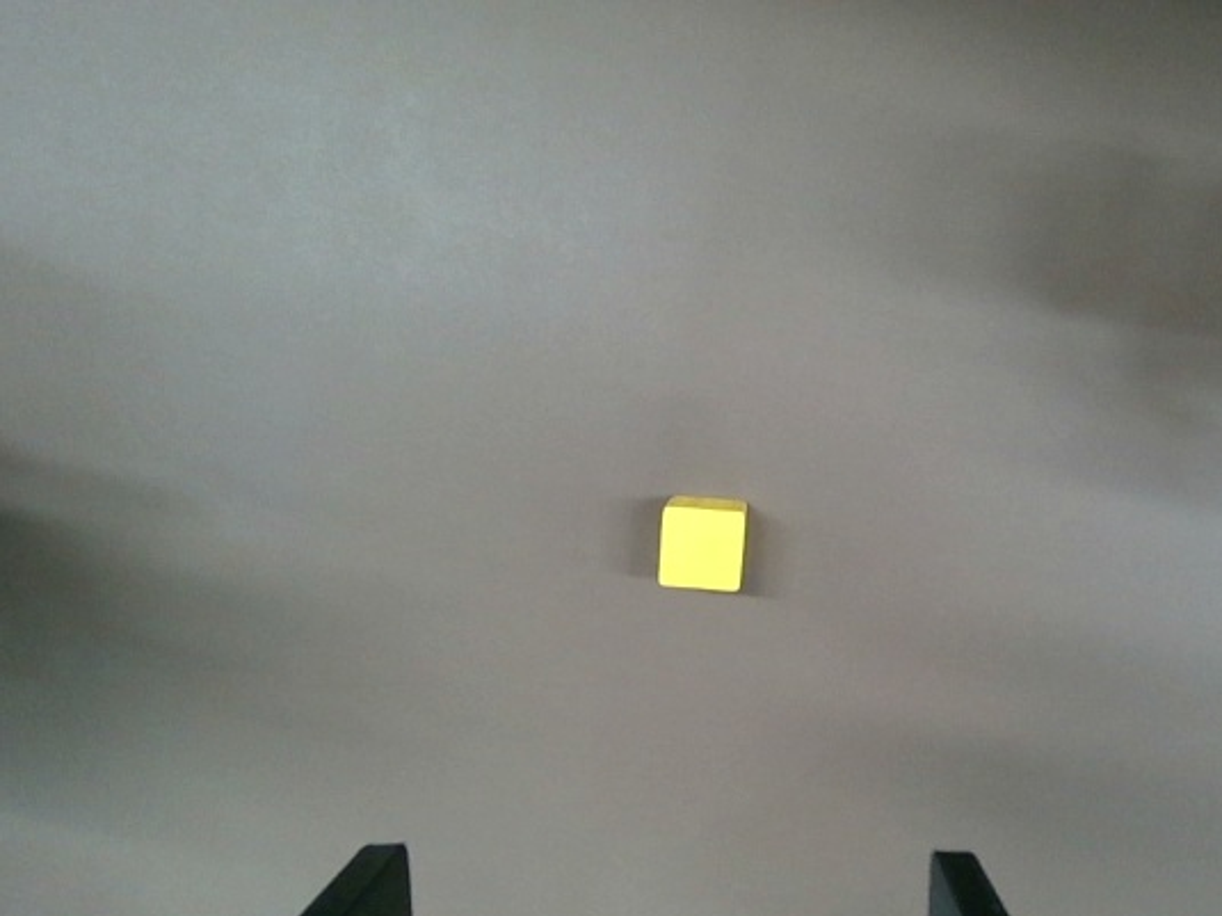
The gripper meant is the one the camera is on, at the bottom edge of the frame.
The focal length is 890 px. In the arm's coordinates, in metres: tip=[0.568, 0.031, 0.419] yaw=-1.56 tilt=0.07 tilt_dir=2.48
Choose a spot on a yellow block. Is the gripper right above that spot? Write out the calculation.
Yellow block: pixel (702, 531)
Going straight down, the gripper lands at: (737, 547)
Gap right in the image ≈ -0.021 m
Gap up in the image ≈ 0.010 m
Image right, in the arm's axes = (cos(yaw), sin(yaw)) = (cos(-1.56), sin(-1.56)) = (0.011, -1.000)
Image up, in the arm's axes = (-sin(yaw), cos(yaw)) = (1.000, 0.011)
Move = gap right · image right + gap up · image up = -0.021 · (0.011, -1.000) + 0.010 · (1.000, 0.011) = (0.010, 0.021) m
Target = tip + move = (0.568, 0.031) + (0.010, 0.021) = (0.578, 0.052) m
Distance to move = √(0.010² + 0.021²) = 0.023 m
Lined up (within 0.02 m)? 0.023 ≥ 0.02, so no
